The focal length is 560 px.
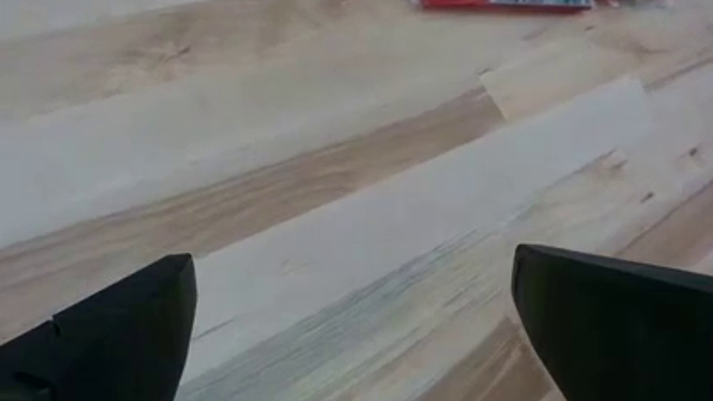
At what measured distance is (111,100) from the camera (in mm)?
243

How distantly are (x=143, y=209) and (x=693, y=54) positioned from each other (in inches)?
18.74

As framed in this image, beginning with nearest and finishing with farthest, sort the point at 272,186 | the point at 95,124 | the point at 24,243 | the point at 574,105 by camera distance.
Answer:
the point at 24,243 → the point at 95,124 → the point at 272,186 → the point at 574,105

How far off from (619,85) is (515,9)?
96 millimetres

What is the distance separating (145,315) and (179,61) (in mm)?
213

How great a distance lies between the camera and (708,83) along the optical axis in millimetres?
484

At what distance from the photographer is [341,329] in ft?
0.815

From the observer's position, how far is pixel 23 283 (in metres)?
0.197

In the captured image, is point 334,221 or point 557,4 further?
point 557,4

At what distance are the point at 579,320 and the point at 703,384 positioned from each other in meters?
0.023

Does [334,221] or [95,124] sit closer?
[95,124]

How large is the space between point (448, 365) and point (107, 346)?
216mm

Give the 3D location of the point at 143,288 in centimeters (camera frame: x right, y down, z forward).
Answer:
(-3.4, 1.4, 8.5)

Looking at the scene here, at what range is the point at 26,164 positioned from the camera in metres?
0.215

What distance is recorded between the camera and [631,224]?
36.6cm

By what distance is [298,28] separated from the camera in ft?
1.023

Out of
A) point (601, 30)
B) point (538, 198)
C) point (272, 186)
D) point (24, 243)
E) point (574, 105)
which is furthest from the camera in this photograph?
point (601, 30)

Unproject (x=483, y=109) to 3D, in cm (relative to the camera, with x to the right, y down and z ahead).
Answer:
(7.7, -5.6, 35.0)

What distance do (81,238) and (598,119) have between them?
338 millimetres

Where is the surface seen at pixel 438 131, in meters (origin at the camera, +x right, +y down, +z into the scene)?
(0.046, -0.040, 0.325)

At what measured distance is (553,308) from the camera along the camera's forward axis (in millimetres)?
96

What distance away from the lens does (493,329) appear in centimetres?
28.5

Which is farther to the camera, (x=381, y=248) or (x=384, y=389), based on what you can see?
(x=381, y=248)
